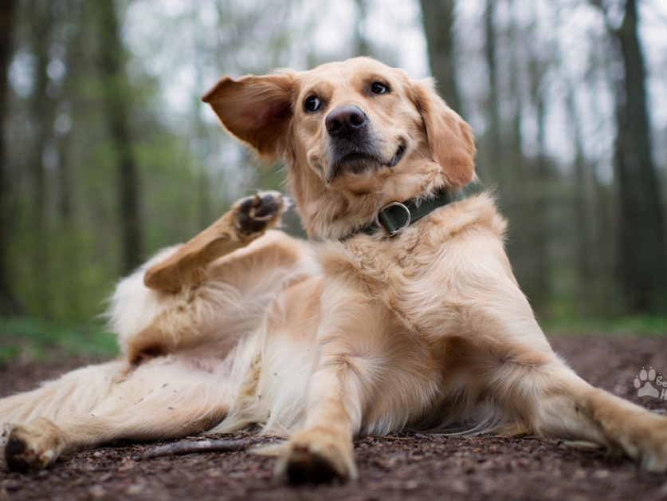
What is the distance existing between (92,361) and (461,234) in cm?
470

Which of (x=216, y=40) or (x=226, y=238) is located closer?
(x=226, y=238)

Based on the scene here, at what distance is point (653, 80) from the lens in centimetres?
1585

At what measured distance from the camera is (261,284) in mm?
3545

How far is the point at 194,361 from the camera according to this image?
324cm

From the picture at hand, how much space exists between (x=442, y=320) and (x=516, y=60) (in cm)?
1520

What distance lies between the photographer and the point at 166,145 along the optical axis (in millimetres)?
14616

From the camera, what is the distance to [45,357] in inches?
241

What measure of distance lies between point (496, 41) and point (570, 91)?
3.13 meters

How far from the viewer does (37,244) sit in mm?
11865

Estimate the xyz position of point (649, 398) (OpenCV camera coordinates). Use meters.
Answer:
(1.75, 0.82, 3.33)

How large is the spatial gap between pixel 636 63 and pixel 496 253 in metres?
9.79

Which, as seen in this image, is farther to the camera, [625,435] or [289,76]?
[289,76]

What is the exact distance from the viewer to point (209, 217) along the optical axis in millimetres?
17611

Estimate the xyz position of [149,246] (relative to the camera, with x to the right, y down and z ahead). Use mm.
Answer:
(-5163, -100, 16323)

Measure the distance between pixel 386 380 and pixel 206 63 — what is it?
562 inches

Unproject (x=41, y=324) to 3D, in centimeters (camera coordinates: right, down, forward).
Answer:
(-456, 115, 905)

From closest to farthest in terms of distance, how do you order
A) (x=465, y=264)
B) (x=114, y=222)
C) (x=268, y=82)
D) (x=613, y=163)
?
(x=465, y=264) → (x=268, y=82) → (x=613, y=163) → (x=114, y=222)

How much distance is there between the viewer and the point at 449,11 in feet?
29.7

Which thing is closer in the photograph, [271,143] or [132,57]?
[271,143]

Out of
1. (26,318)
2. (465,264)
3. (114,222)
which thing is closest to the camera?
(465,264)

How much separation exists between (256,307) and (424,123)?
56.0 inches

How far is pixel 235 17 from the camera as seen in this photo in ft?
50.1
